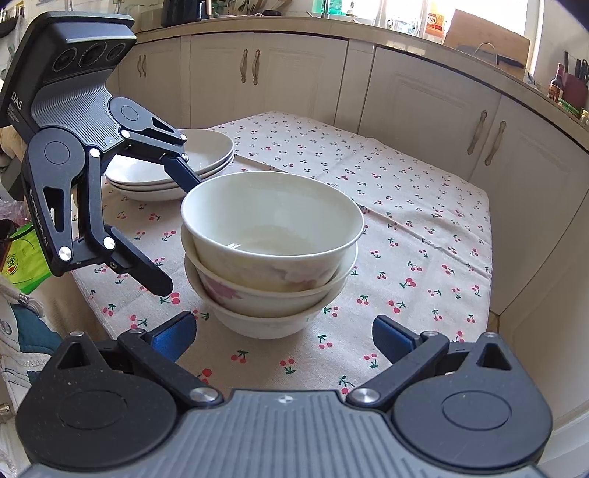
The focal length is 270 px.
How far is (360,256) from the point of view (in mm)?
273

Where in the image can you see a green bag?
(22,261)

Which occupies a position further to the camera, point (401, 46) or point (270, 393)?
point (401, 46)

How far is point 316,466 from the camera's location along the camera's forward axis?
35 millimetres

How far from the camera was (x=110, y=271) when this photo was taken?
0.738 ft

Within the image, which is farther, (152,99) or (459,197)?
(152,99)

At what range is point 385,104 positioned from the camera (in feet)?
2.258

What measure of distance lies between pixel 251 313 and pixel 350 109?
81.0 centimetres

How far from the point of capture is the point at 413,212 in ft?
1.111

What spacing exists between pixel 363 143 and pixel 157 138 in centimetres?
44.4

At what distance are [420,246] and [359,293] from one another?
0.117 m

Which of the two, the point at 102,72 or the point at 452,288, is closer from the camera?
the point at 102,72

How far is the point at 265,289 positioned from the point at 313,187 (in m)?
0.086

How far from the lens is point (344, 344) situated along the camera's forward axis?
7.72 inches

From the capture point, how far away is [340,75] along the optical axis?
0.708 meters

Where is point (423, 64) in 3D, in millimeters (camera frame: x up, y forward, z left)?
(513, 548, -376)

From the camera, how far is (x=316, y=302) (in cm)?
15.3

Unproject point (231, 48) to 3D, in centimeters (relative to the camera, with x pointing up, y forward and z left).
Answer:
(79.5, 83.7, 21.0)
